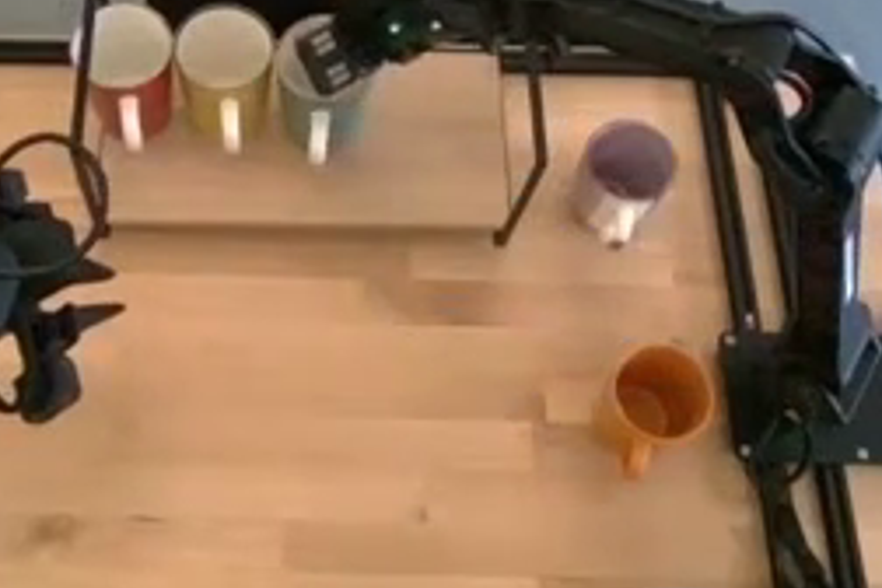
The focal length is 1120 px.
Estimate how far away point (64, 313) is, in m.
0.795
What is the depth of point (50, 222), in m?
0.741
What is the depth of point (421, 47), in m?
0.922
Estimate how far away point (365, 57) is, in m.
0.968
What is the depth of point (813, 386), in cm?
92.4
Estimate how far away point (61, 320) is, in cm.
79.0
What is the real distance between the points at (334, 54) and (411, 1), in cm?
8.7
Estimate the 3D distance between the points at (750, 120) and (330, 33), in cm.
35.0
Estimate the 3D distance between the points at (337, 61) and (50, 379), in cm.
37.1
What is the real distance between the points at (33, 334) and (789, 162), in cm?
52.5
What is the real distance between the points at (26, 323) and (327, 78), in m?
0.332
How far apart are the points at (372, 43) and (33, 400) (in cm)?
43.3
